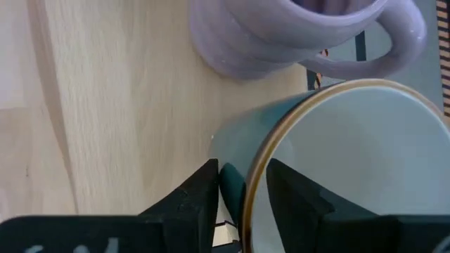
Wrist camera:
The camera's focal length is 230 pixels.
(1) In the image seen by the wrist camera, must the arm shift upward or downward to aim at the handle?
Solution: up
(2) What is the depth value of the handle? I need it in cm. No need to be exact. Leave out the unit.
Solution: 10
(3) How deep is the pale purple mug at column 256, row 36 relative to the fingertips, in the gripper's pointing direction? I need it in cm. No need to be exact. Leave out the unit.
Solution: 1
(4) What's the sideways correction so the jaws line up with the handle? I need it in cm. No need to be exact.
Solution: 7 to the right
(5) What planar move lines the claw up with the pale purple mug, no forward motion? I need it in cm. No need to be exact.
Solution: 0 to the right and 6 up
